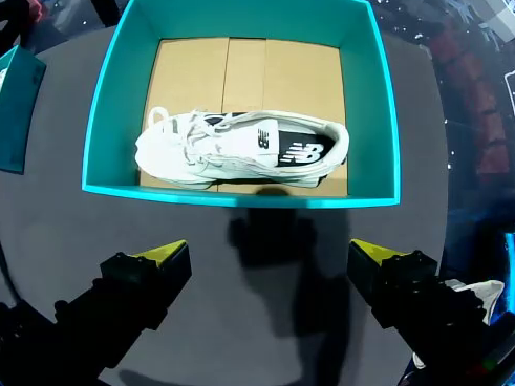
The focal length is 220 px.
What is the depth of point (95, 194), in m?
0.32
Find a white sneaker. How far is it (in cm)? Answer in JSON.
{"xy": [195, 149], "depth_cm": 25.6}
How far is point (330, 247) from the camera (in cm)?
34.7
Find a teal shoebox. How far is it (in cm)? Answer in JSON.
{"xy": [214, 9], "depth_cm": 28.6}
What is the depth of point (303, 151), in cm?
30.5
